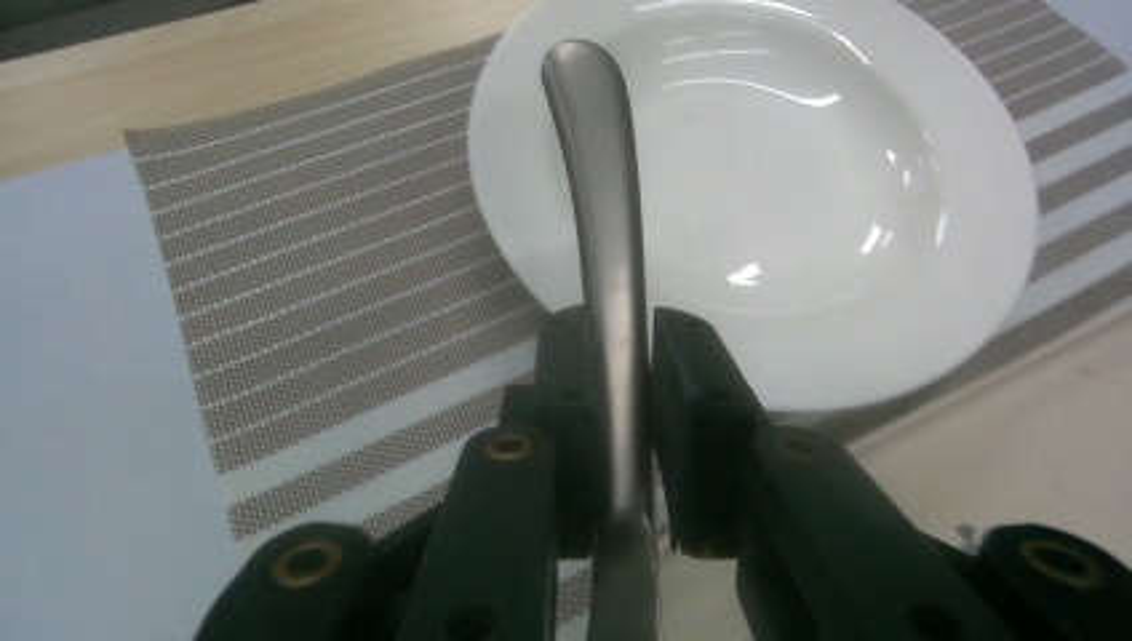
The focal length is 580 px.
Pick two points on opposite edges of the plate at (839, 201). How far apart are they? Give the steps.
Real span: about 19.9 cm
Opposite edges: (481, 205), (1034, 205)
Span in pixels = 1034 - 481 = 553 px
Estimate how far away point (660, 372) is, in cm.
8.8
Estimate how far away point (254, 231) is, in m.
0.23
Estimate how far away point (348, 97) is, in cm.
25.8
